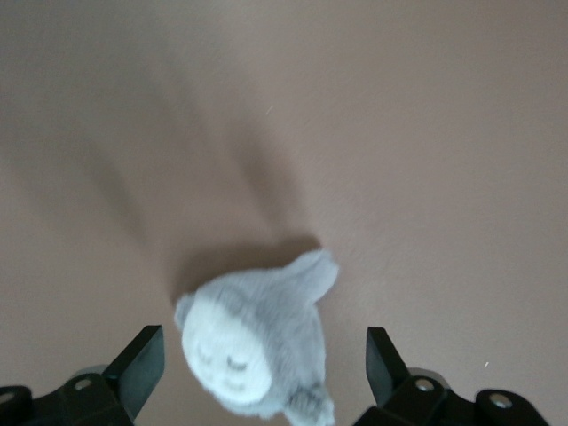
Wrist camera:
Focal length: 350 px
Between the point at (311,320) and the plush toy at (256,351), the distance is 4 cm.
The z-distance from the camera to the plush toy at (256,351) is 18 cm.
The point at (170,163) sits 21 cm from the camera.
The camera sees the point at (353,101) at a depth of 22 cm.
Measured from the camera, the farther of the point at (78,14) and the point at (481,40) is the point at (481,40).
